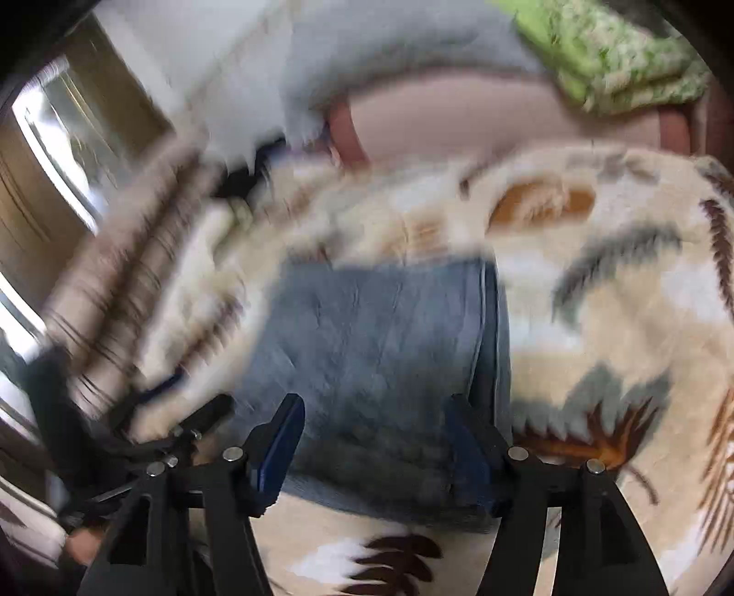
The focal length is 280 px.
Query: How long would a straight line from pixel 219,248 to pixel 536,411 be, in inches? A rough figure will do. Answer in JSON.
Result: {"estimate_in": 27}
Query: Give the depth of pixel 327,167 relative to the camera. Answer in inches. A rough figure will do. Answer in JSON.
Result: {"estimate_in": 24}
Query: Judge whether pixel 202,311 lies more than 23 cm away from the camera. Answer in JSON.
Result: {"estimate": true}
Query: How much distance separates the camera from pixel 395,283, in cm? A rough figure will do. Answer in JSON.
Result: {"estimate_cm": 23}
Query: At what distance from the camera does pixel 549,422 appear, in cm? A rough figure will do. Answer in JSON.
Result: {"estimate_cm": 16}
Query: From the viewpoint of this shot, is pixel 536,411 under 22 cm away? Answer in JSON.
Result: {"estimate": true}
